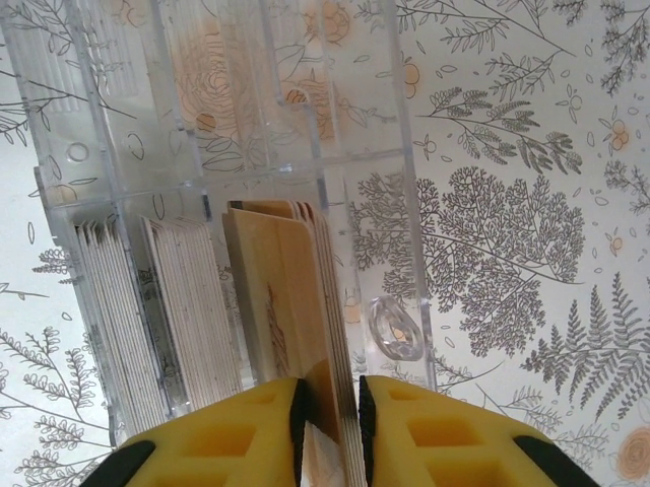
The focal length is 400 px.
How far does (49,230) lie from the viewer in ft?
0.51

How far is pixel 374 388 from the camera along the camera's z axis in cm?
8.2

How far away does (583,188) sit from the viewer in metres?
0.23

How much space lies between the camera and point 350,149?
0.618 ft

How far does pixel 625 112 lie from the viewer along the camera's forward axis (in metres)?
0.24

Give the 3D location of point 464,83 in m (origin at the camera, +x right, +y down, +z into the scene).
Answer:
(0.070, -0.082, 0.202)

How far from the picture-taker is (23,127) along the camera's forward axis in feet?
0.49

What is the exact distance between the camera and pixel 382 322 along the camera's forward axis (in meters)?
0.21

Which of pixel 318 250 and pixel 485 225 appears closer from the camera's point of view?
pixel 318 250

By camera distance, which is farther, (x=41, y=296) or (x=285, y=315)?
(x=41, y=296)

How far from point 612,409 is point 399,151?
0.24 m

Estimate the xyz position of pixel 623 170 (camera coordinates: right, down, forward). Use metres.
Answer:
(0.183, -0.045, 0.243)

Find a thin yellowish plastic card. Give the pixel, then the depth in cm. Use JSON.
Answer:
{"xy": [266, 303], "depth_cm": 10.5}

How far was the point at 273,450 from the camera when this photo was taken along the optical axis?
6.0 centimetres

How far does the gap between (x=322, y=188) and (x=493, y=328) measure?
0.428ft

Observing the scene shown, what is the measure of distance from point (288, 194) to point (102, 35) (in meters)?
0.10

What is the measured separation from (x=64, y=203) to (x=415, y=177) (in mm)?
156

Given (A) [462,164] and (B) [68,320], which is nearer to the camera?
(B) [68,320]
